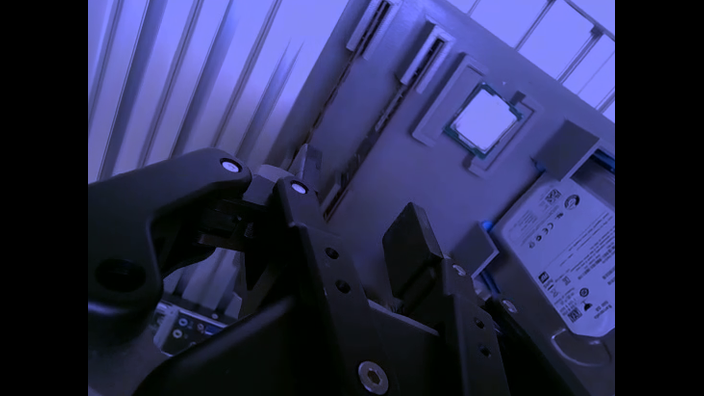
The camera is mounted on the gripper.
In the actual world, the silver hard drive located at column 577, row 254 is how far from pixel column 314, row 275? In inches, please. 8 inches or so.
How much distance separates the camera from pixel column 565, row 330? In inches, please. Somewhere near 8 inches.
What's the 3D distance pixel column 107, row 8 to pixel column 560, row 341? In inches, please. Straight line: 13 inches.
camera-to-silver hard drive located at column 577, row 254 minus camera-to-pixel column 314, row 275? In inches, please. It's 5 inches deeper.
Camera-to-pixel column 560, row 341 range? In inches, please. 8 inches or so.
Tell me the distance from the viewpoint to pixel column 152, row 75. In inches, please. 9 inches.
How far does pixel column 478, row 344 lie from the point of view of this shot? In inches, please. About 3 inches from the camera.
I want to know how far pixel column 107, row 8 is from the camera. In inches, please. About 9 inches from the camera.
